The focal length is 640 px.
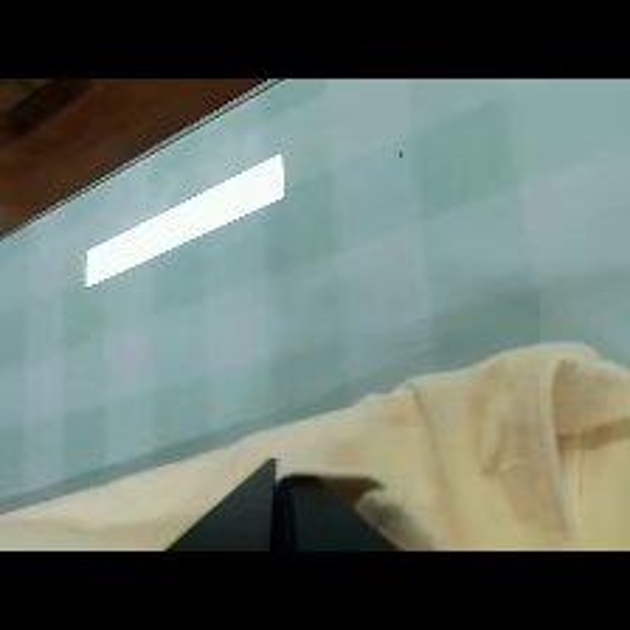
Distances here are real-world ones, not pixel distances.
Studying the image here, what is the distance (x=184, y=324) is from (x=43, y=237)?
6.09 inches

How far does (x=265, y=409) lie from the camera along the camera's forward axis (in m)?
0.293

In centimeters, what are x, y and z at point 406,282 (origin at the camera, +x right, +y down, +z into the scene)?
(5.3, -2.7, 25.8)

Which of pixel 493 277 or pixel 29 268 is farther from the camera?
pixel 29 268

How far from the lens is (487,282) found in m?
0.237

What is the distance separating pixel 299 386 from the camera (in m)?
0.283

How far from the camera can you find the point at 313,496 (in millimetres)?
162

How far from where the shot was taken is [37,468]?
393mm

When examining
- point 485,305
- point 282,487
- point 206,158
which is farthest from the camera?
point 206,158

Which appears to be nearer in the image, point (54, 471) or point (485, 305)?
point (485, 305)

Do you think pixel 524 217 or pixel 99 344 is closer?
pixel 524 217

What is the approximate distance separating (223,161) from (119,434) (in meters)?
0.157

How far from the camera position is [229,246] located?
1.056 ft

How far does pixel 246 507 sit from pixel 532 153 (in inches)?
6.61

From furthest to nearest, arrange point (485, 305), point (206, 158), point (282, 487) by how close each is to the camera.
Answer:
point (206, 158), point (485, 305), point (282, 487)

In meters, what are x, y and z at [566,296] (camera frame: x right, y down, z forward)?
(0.100, -0.018, 0.219)

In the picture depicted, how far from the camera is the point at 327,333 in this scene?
278mm

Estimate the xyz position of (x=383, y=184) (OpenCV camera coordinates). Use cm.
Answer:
(4.6, -7.0, 27.0)

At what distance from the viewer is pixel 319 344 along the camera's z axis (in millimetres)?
280

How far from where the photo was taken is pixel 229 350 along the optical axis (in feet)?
1.025

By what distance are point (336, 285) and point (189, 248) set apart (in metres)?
0.097

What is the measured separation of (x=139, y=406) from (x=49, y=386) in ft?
0.282

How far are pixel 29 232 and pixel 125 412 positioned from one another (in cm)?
16.6
